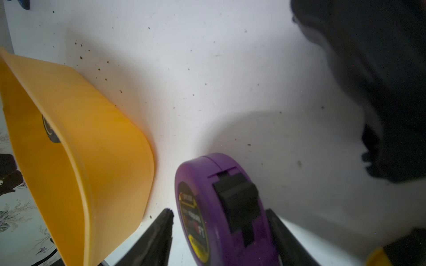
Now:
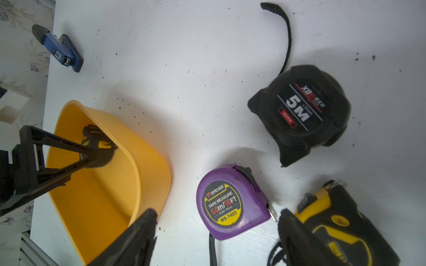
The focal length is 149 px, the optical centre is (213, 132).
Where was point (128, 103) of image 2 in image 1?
[88, 49]
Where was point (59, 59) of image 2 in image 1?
out of view
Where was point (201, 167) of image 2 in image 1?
[193, 147]
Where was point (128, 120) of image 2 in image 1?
[93, 76]
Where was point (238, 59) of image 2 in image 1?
out of view
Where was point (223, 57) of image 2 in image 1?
out of view
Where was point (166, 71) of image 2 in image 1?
out of view
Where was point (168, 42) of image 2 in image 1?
out of view
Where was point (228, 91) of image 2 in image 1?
out of view
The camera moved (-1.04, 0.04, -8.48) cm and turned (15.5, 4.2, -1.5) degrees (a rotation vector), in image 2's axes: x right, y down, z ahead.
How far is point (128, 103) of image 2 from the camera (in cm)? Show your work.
Match in image 1: (88, 49)
Lens distortion: small, but non-square pixels can throw off triangulation
Depth by eye ≈ 28.3 cm
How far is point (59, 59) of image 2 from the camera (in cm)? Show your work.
Match in image 1: out of view, so can't triangulate
Depth by eye ≈ 35.2 cm
